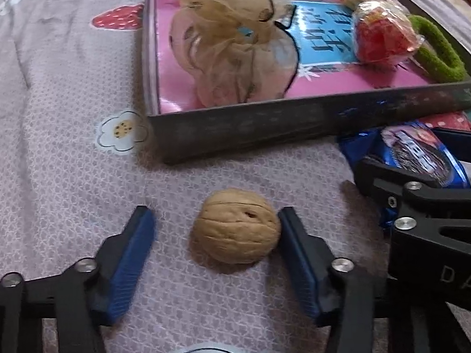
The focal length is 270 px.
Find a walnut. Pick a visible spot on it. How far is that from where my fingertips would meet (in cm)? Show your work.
Where the fingertips would meet: at (216, 212), depth ≈ 13.1 cm
Walnut: at (234, 226), depth ≈ 9.9 cm
Forward = object depth - fingertip depth = 9.9 - 13.1 = -3.2 cm
Right of the fingertips ≈ 0.7 cm
Down from the fingertips ≈ -0.3 cm
Distance = √(forward² + right² + down²) = √((-3.2)² + 0.7² + (-0.3)²) = 3.3 cm
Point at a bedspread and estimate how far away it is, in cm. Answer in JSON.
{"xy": [2, 113], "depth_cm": 15.9}
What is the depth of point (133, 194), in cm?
13.0
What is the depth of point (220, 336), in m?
0.087
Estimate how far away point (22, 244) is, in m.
0.102
